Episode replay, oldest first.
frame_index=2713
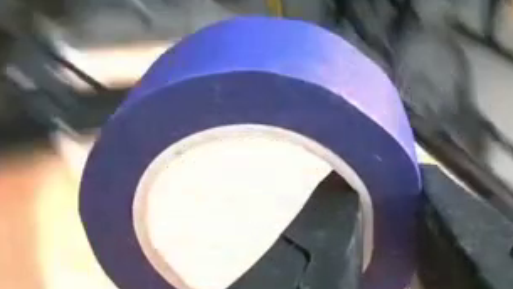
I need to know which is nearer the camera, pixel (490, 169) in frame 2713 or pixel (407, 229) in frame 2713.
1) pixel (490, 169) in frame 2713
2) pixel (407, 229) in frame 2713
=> 2
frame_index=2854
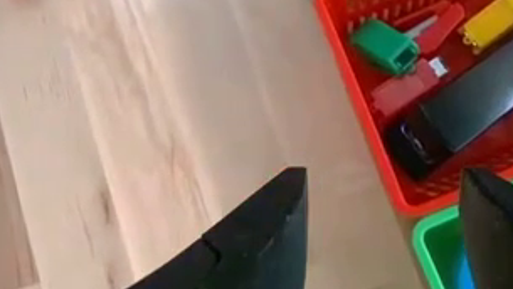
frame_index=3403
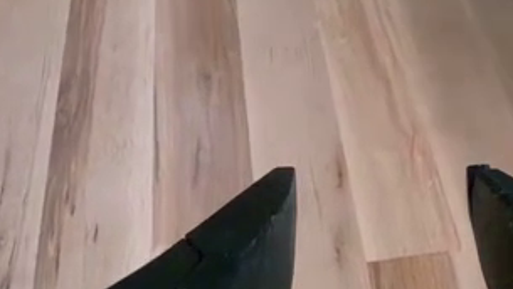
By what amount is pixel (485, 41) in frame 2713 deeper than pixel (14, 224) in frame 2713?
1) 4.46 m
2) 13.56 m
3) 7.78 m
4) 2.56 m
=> 4
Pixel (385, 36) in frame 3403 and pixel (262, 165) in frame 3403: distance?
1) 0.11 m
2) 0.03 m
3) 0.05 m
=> 1
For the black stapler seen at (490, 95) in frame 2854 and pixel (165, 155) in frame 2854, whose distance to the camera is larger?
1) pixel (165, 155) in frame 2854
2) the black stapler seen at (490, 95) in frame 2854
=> 1
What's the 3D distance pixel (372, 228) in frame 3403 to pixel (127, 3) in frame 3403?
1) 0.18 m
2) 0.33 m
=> 1
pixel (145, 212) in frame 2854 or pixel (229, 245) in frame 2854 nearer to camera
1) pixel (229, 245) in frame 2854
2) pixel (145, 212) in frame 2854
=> 1
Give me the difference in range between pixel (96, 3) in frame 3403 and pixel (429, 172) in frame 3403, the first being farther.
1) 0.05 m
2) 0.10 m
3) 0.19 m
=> 1
